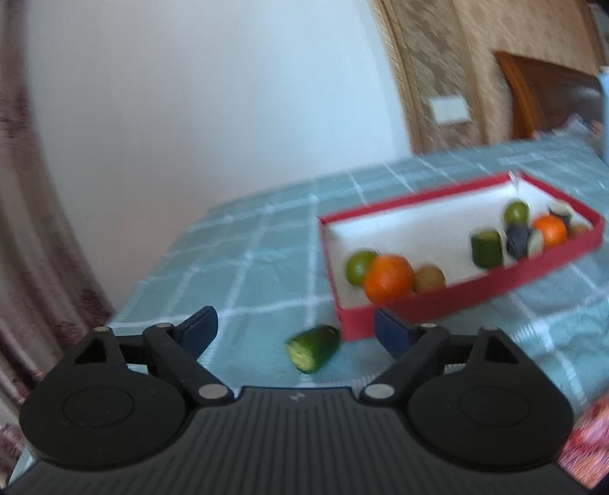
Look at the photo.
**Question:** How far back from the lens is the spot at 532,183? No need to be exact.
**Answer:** 29 cm

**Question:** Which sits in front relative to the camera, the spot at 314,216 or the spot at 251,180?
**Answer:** The spot at 314,216

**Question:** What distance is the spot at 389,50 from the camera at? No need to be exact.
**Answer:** 72 cm

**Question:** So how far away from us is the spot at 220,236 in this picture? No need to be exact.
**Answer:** 51 cm

